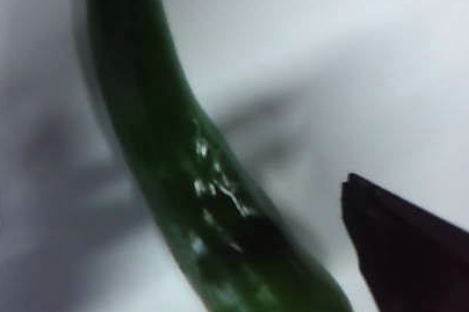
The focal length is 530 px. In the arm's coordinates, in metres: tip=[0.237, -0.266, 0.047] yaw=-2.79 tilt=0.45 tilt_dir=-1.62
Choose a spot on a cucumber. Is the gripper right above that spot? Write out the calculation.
Cucumber: at (167, 123)
Where the gripper would land: (169, 194)
Gap right in the image ≈ 0.000 m
Gap up in the image ≈ 0.018 m
Image right, in the arm's axes = (cos(yaw), sin(yaw)) = (cos(-2.79), sin(-2.79)) = (-0.939, -0.344)
Image up, in the arm's axes = (-sin(yaw), cos(yaw)) = (0.344, -0.939)
Move = gap right · image right + gap up · image up = 0.000 · (-0.939, -0.344) + 0.018 · (0.344, -0.939) = (0.006, -0.017) m
Target = tip + move = (0.237, -0.266) + (0.006, -0.017) = (0.243, -0.283) m
Length of the move = √(0.006² + (-0.017)²) = 0.018 m
Lined up (within 0.02 m)? 0.018 < 0.02, so yes
